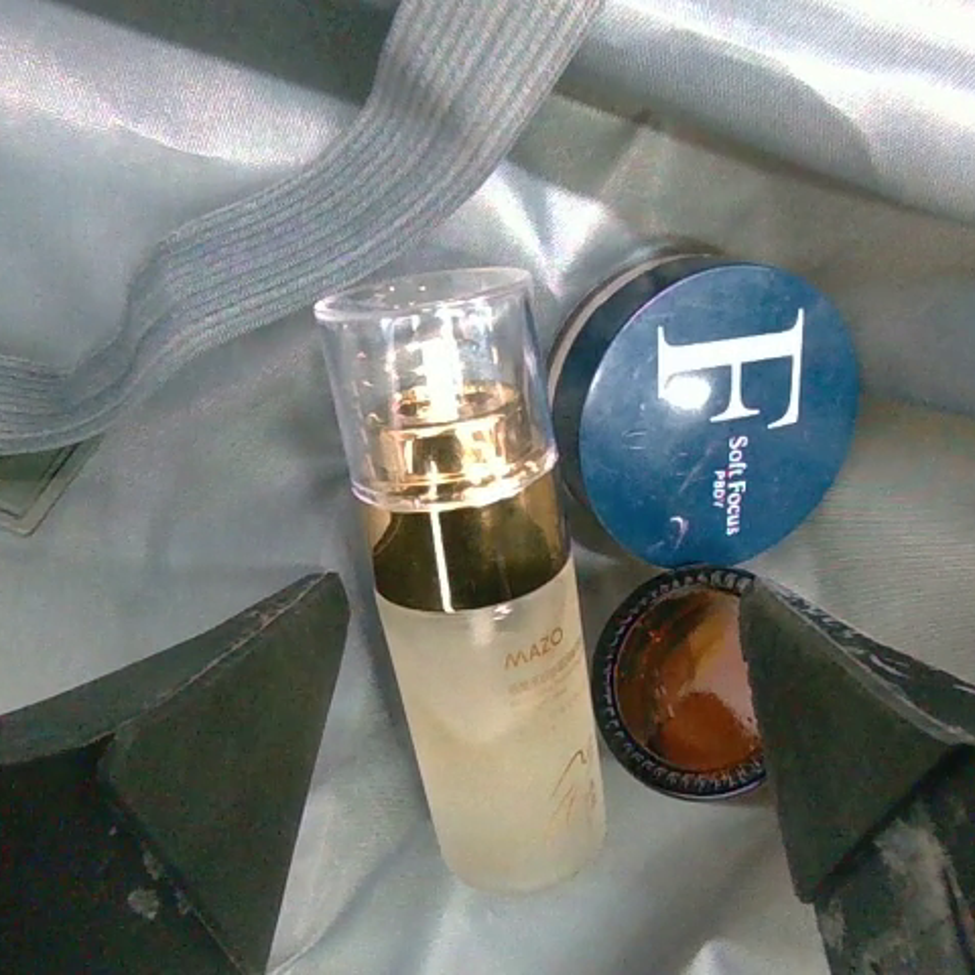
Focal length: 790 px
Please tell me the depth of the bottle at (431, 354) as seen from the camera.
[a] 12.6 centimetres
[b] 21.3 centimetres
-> a
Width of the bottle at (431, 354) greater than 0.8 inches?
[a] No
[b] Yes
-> b
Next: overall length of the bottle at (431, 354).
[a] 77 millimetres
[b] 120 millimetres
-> b
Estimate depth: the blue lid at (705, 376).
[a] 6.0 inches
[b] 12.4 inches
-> a
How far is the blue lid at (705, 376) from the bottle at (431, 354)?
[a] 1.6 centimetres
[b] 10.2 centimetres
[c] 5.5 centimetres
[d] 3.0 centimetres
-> c
